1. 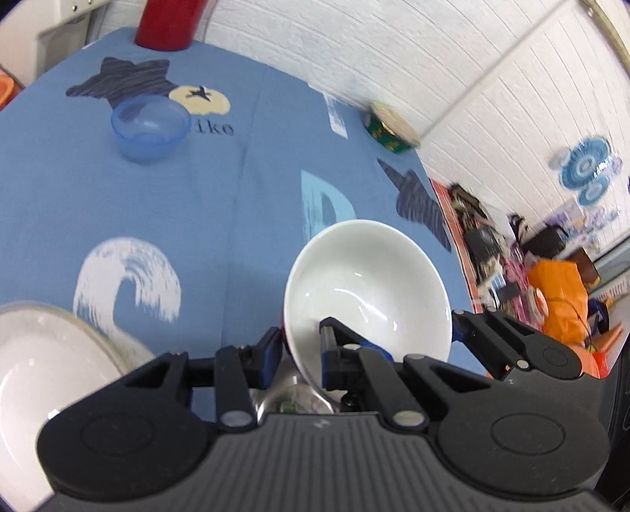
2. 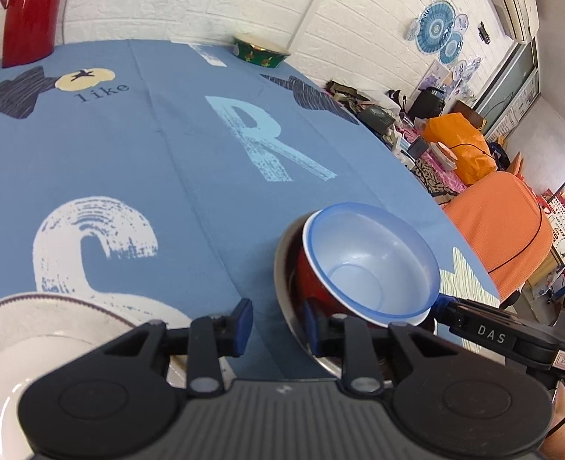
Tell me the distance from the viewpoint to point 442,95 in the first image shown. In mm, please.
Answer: 688mm
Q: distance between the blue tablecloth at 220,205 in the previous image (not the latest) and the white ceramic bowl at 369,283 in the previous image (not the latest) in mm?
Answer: 210mm
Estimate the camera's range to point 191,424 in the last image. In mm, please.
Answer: 44mm
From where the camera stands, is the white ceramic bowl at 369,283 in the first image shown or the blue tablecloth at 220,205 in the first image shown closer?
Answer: The white ceramic bowl
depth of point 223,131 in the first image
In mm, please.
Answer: 391mm
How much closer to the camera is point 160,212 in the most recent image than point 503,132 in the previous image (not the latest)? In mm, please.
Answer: 556mm
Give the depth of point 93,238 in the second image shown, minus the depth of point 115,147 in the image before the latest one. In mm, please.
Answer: -102mm
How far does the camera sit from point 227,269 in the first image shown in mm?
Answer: 291mm
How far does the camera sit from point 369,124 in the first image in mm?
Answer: 659mm
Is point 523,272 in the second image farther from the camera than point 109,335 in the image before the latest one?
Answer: Yep
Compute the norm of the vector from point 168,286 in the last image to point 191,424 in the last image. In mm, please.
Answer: 148mm
